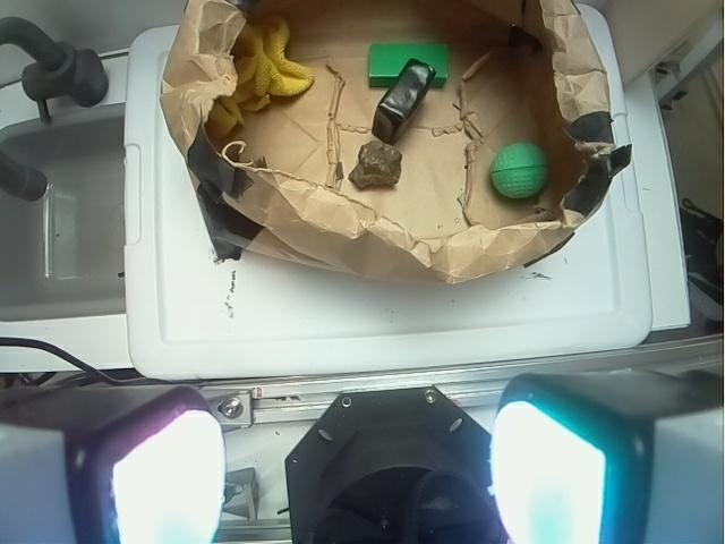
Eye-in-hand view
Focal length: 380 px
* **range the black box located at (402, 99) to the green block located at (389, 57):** 0.053 m
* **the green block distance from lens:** 0.288 m
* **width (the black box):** 0.023 m
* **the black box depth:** 0.263 m
